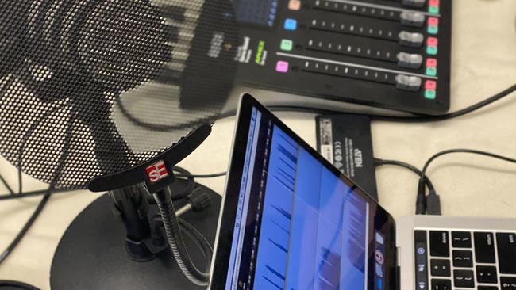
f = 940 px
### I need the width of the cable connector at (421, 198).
10 mm

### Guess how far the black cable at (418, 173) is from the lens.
1029 mm

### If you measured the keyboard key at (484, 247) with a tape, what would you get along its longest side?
31 mm

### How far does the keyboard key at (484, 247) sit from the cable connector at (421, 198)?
90 mm

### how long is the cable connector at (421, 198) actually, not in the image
38 mm

